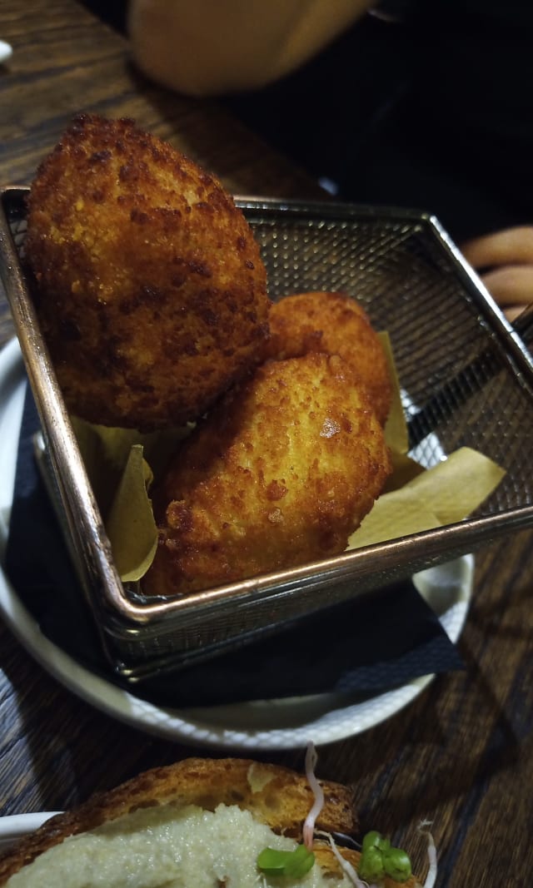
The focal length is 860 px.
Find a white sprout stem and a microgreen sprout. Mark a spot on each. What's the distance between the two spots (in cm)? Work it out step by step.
White sprout stem: pixel (316, 794), depth ≈ 19.8 cm
Microgreen sprout: pixel (286, 861), depth ≈ 18.2 cm
Gap across the image ≈ 1.1 cm
Depth gap = 19.8 − 18.2 = 1.6 cm
Distance = √(gap across the image² + depth gap²) = √(1.1² + 1.6²) = 1.9 cm
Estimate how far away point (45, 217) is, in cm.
18.9
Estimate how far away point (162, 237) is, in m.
0.186
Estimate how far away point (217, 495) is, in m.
0.202
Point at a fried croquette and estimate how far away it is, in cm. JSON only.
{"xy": [141, 277], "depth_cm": 18.7}
